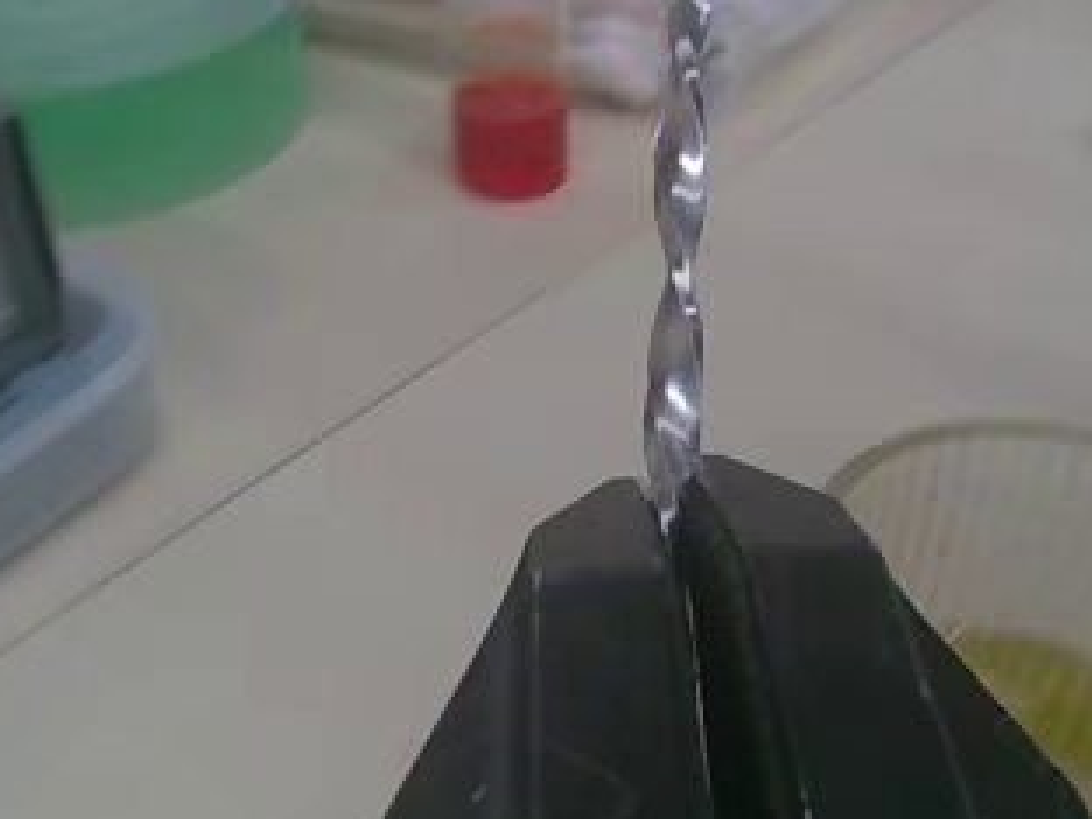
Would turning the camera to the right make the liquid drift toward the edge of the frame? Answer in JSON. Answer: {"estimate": "yes"}
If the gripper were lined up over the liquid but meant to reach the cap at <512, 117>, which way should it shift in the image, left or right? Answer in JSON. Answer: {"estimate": "right"}
